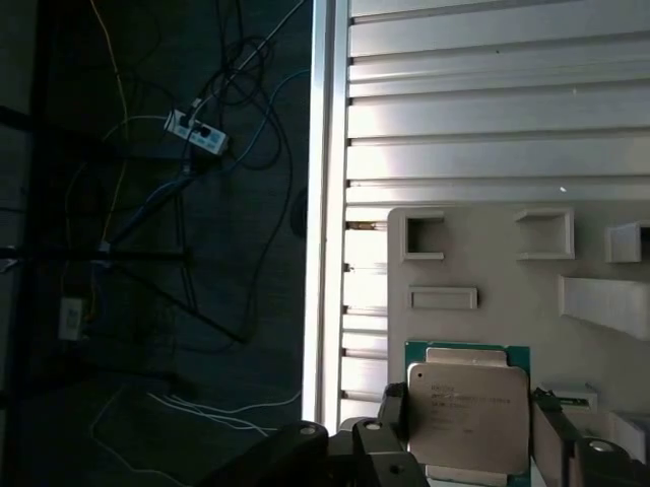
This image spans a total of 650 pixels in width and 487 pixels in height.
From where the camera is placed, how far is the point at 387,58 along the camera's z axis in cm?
37.5

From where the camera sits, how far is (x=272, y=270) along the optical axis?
122.1 cm

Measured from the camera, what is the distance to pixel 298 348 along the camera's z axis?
3.932ft

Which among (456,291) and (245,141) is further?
(245,141)

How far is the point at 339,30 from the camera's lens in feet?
1.247

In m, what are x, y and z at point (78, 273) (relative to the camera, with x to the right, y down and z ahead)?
(-0.853, 0.077, 1.390)

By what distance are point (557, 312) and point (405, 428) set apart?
0.247 meters

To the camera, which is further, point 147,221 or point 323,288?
point 147,221

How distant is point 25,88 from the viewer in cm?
137.7

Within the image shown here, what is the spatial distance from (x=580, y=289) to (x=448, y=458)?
199mm

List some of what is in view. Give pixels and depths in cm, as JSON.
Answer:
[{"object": "grey fixture plate", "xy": [489, 265], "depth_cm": 34.5}, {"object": "cpu", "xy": [468, 412], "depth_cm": 14.9}, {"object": "floor", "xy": [225, 266], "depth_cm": 125.0}]

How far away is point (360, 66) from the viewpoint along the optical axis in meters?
0.380

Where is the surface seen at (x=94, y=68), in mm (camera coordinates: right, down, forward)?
(-800, -640, 1393)

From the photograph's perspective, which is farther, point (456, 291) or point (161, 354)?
point (161, 354)

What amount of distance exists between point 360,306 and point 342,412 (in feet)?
0.322

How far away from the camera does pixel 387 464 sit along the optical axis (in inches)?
3.72

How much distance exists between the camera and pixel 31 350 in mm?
1422
